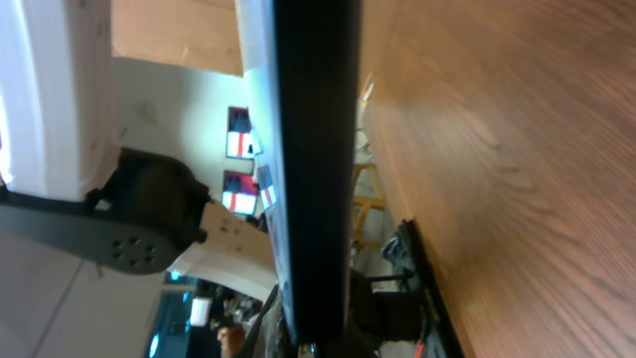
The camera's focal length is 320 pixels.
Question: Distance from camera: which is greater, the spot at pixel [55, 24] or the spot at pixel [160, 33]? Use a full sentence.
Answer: Between the spot at pixel [160, 33] and the spot at pixel [55, 24], the one that lies farther from the camera is the spot at pixel [160, 33].

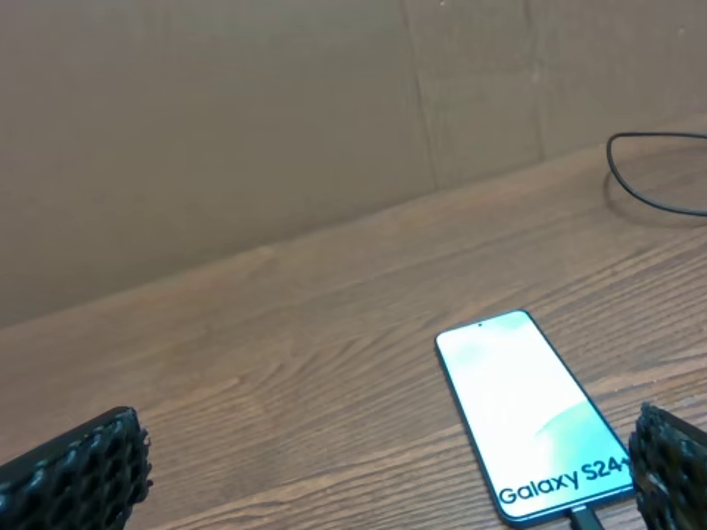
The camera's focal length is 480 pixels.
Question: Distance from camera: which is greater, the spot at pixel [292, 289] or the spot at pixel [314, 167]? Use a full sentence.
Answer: Between the spot at pixel [314, 167] and the spot at pixel [292, 289], the one that lies farther from the camera is the spot at pixel [314, 167].

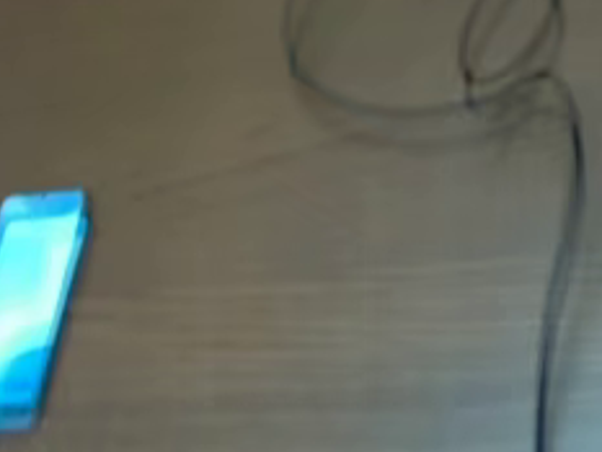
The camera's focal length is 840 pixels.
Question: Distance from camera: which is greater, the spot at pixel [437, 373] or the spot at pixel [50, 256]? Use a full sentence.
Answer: Between the spot at pixel [50, 256] and the spot at pixel [437, 373], the one that lies farther from the camera is the spot at pixel [50, 256].

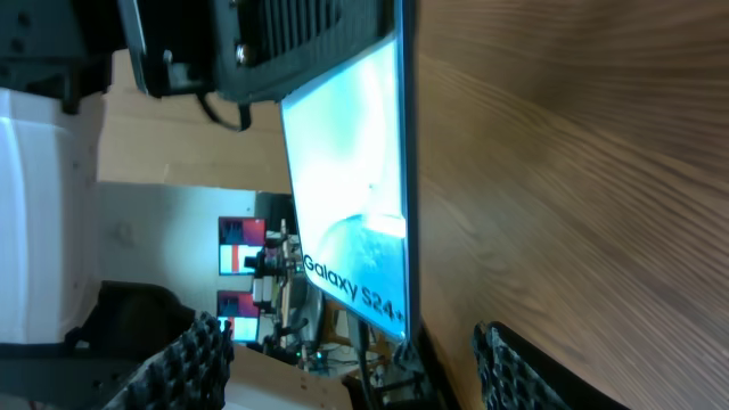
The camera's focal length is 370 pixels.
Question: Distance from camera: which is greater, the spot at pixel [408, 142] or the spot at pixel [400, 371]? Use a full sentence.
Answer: Between the spot at pixel [400, 371] and the spot at pixel [408, 142], the one that lies farther from the camera is the spot at pixel [400, 371].

